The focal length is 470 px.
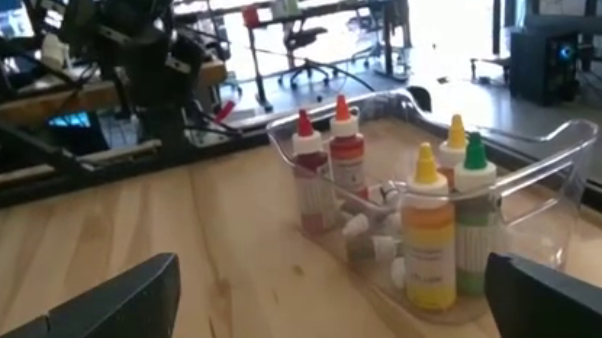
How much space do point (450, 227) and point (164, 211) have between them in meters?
0.382

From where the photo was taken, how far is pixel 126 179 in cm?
71.6

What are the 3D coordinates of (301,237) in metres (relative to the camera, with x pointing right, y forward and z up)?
(0.000, 0.467, -0.068)

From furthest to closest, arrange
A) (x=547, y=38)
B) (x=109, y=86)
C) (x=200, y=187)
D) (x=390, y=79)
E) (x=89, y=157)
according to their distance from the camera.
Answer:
(x=390, y=79)
(x=547, y=38)
(x=109, y=86)
(x=89, y=157)
(x=200, y=187)

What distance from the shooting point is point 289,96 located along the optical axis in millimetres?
4595

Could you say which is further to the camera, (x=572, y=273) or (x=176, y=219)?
(x=176, y=219)

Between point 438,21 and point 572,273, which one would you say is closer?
point 572,273

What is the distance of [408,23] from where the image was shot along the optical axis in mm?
4769

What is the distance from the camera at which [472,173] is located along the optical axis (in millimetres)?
320

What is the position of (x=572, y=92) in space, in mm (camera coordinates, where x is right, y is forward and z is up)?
(1937, 3405, 546)

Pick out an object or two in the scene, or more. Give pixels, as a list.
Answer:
- tub (551, 208)

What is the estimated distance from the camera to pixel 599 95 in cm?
339.5

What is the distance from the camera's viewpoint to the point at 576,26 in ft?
10.774

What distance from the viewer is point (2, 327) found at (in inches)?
15.65

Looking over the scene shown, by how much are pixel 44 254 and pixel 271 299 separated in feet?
0.977

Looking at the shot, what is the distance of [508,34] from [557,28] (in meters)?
0.376

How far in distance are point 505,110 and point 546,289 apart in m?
3.632

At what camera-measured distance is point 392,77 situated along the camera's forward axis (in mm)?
4759
